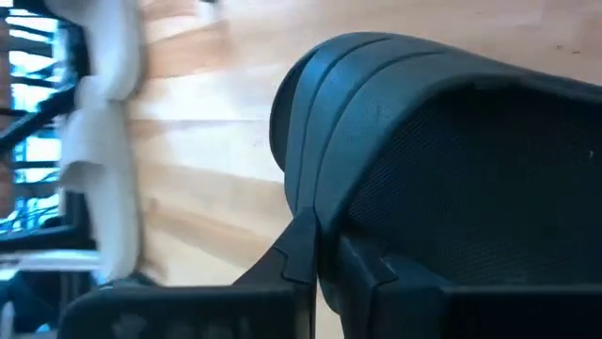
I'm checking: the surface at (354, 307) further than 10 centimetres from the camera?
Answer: No.
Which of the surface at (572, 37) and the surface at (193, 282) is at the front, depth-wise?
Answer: The surface at (572, 37).
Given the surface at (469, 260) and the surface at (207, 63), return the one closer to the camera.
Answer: The surface at (469, 260).
